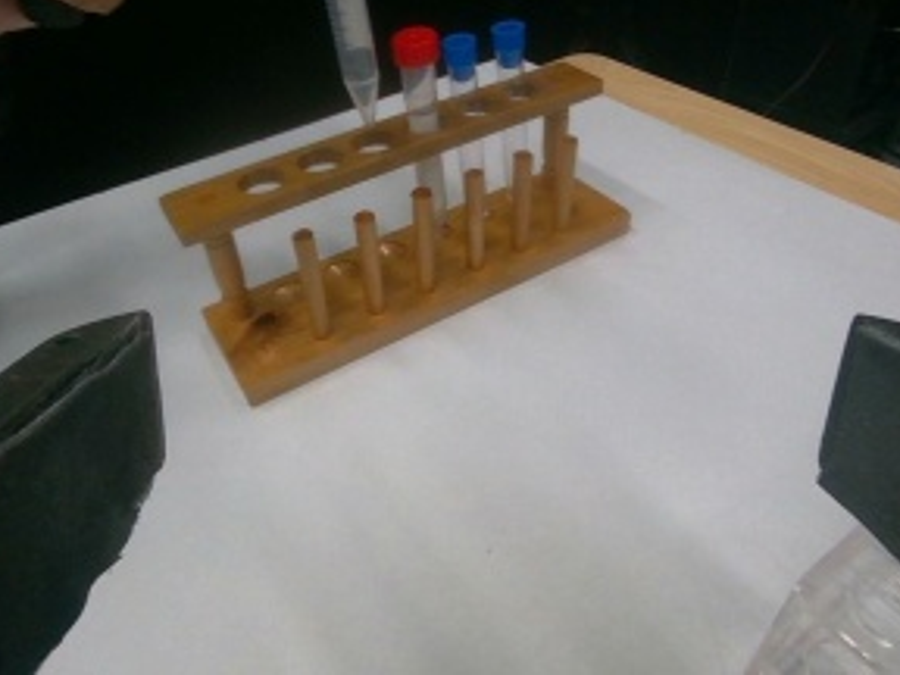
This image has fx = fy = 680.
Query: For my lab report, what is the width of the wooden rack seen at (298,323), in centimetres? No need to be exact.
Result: approximately 10 centimetres
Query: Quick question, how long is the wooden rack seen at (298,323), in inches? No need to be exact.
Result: approximately 8 inches
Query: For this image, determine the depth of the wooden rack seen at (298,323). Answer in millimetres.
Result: approximately 344 millimetres
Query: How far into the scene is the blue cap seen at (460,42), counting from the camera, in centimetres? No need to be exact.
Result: approximately 33 centimetres
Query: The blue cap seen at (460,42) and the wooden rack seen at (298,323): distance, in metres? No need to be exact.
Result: approximately 0.16 metres
